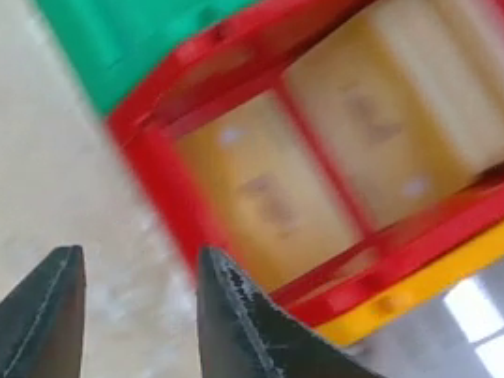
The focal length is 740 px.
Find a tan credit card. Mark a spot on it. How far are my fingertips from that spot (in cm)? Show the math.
Where the fingertips would meet: pixel (139, 264), depth ≈ 14.9 cm
Tan credit card: pixel (283, 216), depth ≈ 35.4 cm
Ahead = object depth − fingertip depth = 35.4 − 14.9 = 20.5 cm
Right of the fingertips ≈ 6.7 cm
Down from the fingertips ≈ 0.1 cm
Total distance = √(ahead² + right² + down²) = √(20.5² + 6.7² + 0.1²) = 21.6 cm
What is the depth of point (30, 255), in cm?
35.7
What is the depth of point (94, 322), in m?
0.351
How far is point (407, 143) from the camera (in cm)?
33.0
